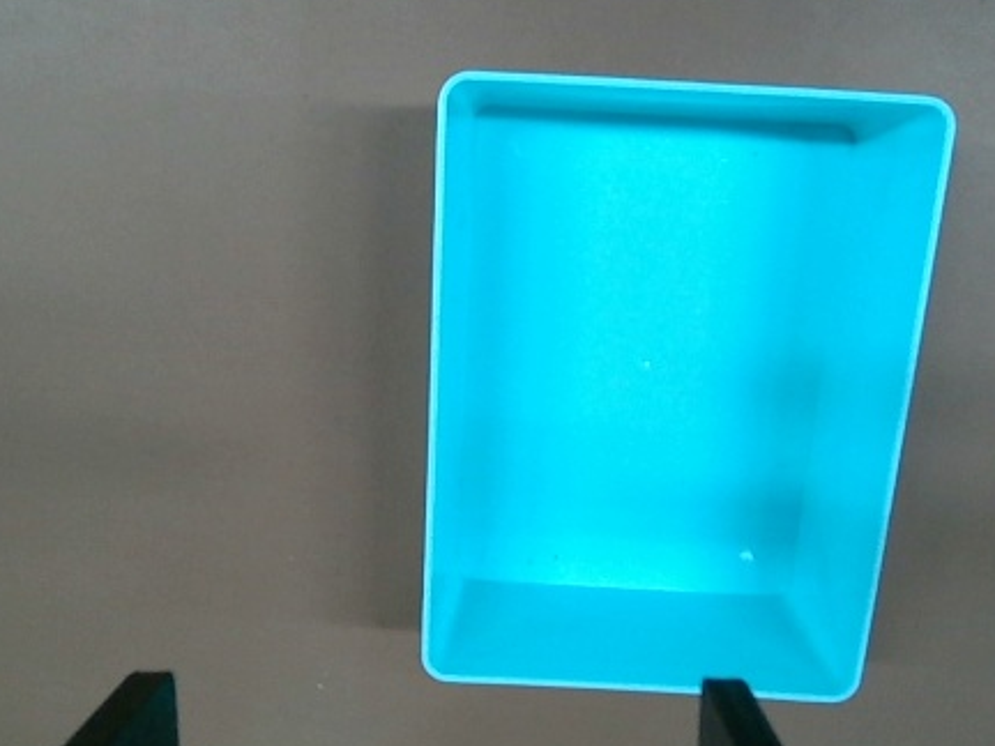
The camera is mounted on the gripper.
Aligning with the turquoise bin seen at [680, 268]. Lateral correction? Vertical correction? You'd go 119 mm to the right and 80 mm up.
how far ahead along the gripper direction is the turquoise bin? 378 mm ahead.
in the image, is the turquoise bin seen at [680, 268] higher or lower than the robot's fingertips The turquoise bin seen at [680, 268] is higher in the image.
